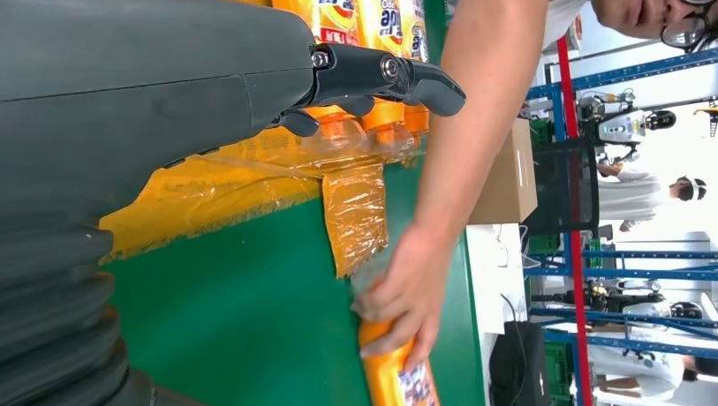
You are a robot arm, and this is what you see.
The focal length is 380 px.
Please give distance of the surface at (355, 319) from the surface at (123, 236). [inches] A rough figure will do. About 11 in
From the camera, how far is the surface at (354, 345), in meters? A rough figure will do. About 0.45 m
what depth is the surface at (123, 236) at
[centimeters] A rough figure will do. About 24 cm
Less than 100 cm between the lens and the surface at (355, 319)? Yes
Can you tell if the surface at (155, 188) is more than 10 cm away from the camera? Yes
